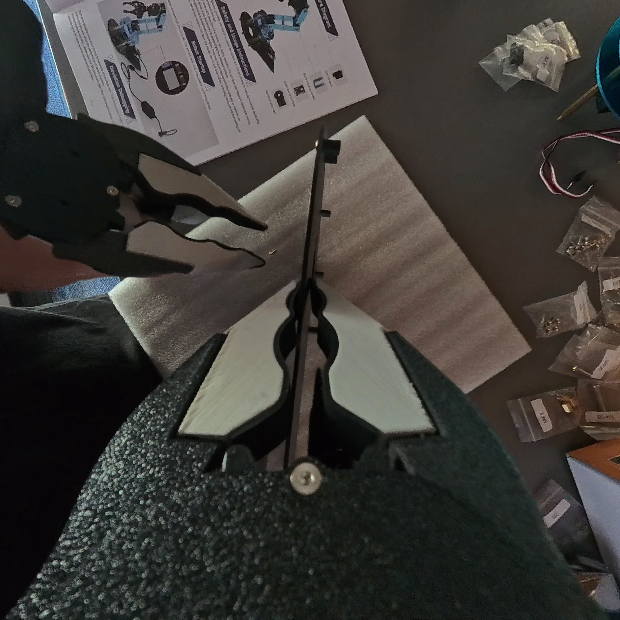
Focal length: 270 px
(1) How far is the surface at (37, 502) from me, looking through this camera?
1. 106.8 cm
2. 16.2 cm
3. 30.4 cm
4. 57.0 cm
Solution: 2
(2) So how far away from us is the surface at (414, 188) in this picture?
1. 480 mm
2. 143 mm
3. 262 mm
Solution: 3
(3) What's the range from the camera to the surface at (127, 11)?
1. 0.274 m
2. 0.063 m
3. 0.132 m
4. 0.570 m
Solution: 1
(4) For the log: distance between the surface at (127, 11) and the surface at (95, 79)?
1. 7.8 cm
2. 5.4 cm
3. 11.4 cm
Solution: 1
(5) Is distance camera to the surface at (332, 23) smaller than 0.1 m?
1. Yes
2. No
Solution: 2
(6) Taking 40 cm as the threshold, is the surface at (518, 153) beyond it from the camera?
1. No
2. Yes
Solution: 1
